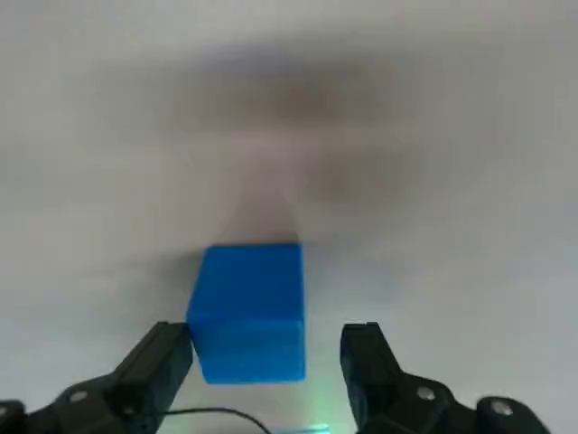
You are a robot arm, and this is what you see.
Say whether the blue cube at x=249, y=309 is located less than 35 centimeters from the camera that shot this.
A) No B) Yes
B

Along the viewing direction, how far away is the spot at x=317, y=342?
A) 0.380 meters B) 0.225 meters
B

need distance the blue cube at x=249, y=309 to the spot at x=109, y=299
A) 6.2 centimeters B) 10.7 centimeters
B

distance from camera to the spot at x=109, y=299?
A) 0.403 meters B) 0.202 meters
B

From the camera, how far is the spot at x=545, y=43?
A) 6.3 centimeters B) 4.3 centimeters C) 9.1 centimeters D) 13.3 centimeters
D

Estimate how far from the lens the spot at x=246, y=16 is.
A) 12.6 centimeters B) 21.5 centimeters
A

